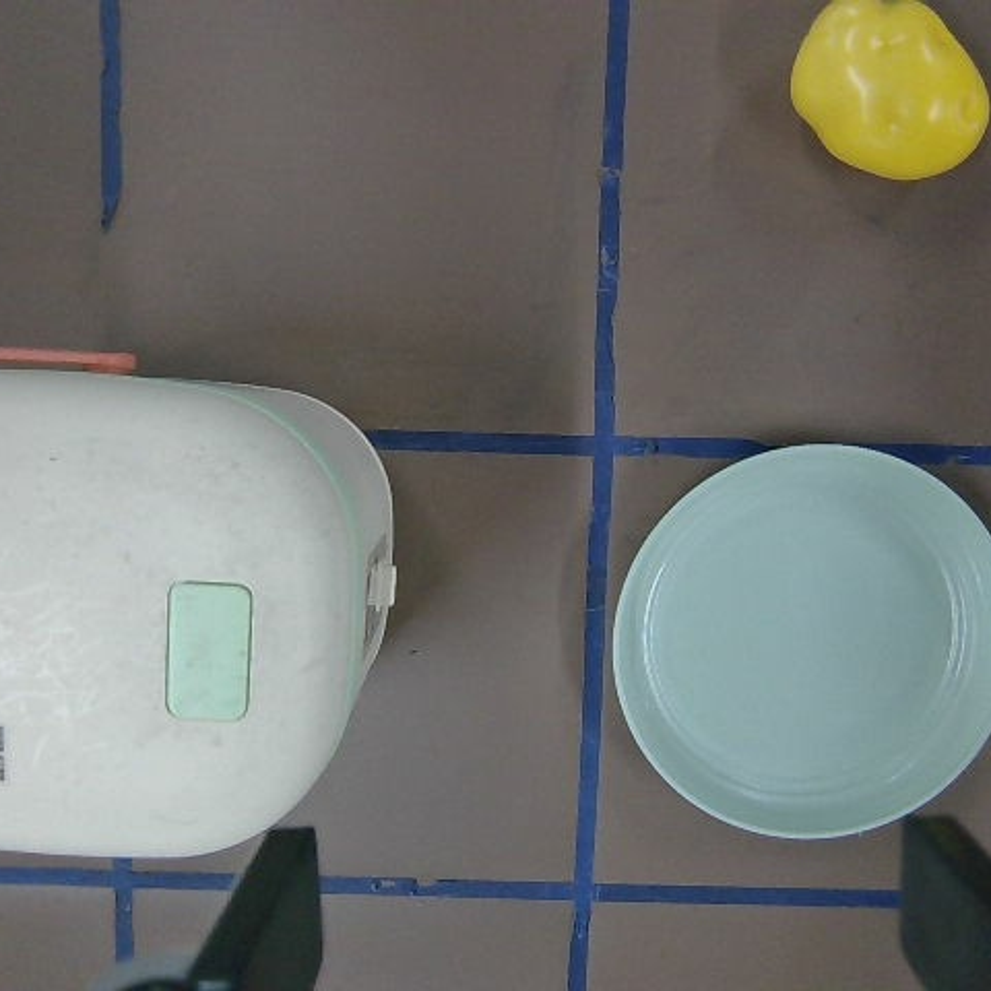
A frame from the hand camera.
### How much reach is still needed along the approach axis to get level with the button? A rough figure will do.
~0.14 m.

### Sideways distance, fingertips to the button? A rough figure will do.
Left by 0.11 m.

